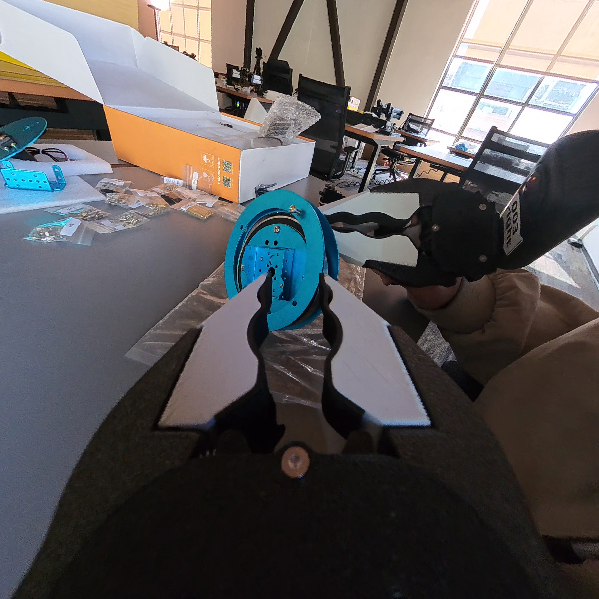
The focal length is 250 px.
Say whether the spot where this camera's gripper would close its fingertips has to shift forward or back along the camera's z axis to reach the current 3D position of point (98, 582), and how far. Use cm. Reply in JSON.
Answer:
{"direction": "back", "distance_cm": 11.5}

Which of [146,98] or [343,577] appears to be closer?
[343,577]

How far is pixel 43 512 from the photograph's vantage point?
12.3 cm

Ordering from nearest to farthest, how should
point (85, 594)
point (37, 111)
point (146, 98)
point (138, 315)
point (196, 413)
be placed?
point (85, 594) → point (196, 413) → point (138, 315) → point (146, 98) → point (37, 111)

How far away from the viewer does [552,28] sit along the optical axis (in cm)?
375.2

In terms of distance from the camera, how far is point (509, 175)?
1.682 m

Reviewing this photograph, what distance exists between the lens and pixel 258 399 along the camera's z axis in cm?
7.0

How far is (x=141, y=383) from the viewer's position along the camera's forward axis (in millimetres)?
72

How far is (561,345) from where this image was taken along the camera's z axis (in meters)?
0.211

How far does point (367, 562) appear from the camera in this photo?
0.129 feet

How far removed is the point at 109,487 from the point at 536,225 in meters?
0.215

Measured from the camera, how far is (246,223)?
214 mm

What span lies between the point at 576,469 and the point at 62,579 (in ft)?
0.816

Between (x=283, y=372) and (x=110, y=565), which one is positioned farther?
(x=283, y=372)

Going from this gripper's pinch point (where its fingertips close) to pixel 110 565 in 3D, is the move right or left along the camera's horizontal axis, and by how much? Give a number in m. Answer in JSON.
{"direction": "left", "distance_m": 0.029}

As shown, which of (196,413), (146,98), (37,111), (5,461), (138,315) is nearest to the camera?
(196,413)

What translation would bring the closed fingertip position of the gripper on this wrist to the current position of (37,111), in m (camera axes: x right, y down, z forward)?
(-0.927, -0.651, 0.736)

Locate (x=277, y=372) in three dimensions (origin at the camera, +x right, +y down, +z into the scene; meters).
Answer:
(-0.019, 0.060, 0.209)

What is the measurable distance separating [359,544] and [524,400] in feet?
0.796

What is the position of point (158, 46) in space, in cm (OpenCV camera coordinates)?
(-37.3, -67.0, 66.7)

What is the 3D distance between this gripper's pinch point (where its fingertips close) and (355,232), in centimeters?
7.9

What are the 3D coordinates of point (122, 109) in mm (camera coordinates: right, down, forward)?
(-337, -363, 479)

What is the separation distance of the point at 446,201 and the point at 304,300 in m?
0.143

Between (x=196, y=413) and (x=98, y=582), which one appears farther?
(x=196, y=413)

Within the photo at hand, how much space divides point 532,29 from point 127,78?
628.2 centimetres

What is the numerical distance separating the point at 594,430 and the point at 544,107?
20.837 ft

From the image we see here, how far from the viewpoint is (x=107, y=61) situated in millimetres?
654
